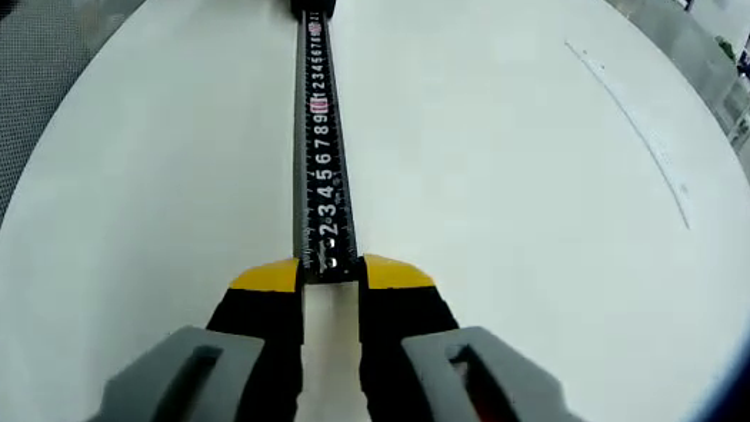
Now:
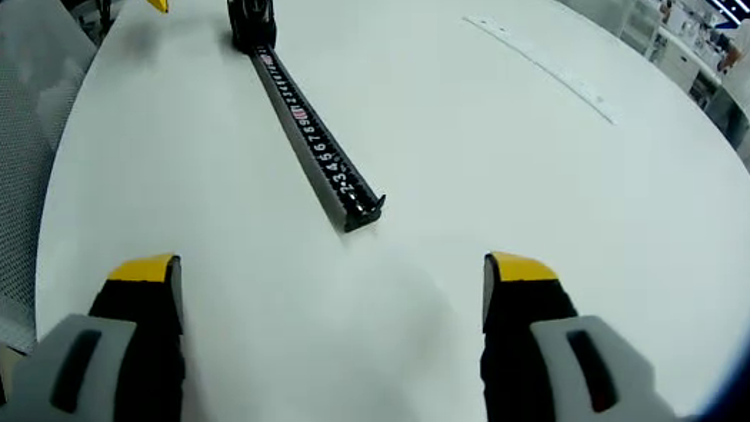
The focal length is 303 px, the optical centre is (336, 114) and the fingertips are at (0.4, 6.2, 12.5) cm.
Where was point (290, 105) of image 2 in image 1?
[314, 91]
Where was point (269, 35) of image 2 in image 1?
[326, 2]
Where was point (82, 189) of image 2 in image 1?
[81, 129]
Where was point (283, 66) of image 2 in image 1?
[329, 40]
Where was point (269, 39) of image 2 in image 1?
[325, 6]
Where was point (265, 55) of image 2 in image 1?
[315, 23]
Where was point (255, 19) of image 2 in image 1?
out of view
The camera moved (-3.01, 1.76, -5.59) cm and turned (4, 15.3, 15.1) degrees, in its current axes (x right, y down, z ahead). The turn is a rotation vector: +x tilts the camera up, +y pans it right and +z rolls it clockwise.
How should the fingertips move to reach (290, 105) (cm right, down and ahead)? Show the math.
In image 1: (314, 91)
Lens distortion: small
Without the rotation = (314, 91) rotated by (-4, -15.3, -15.1) degrees = (227, 129)
Shift in x = 227 - 290 = -63 px
Pixels from centre = 227 - 336 = -109 px
Depth = (focal length · move right - pixels from centre · move ahead) / shift = (303 · (-3.01) - (-109) · (-5.59)) / (-63) = (-912.03 - 609.31) / (-63) = -1521.34 / (-63) = 24.1 cm
Right of the camera = (x - centre x) · depth / focal length = (290 - 336) · 24.1 / 303 = -3.7 cm
Down from the camera = (y - centre y) · depth / focal length = (105 - 114) · 24.1 / 303 = -0.7 cm
Offset = (right, down, depth) - fingertips = (-3.7, -0.7, 24.1) - (0.4, 6.2, 12.5) = (-4.1, -6.9, 11.6) cm
Would closing now pinch that exact spot? no
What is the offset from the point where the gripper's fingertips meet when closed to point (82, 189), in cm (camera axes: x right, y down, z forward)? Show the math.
In image 1: (81, 129)
Lens distortion: too large to triangulate
Depth ≈ 17.2 cm
Right of the camera ≈ -20.2 cm
Down from the camera ≈ 5.9 cm
Offset = (right, down, depth) - fingertips = (-20.2, 5.9, 17.2) - (0.4, 6.2, 12.5) = (-20.6, -0.3, 4.7) cm
Would closing now pinch that exact spot? no
